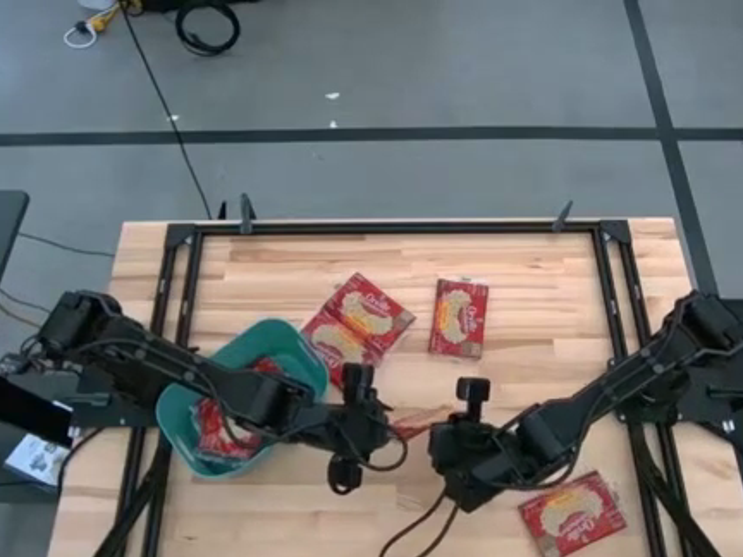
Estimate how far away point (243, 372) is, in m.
0.69
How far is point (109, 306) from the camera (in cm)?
66.5
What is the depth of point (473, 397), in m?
0.80
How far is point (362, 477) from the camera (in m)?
0.79
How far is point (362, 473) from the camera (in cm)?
79.3
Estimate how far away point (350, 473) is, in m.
0.78
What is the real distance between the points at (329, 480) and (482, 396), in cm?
25.8
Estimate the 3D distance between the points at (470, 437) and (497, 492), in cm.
9.8
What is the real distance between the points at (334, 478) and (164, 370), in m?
0.30
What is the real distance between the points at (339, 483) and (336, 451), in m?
0.15
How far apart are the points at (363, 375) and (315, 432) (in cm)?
14.9
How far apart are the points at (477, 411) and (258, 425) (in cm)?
32.1
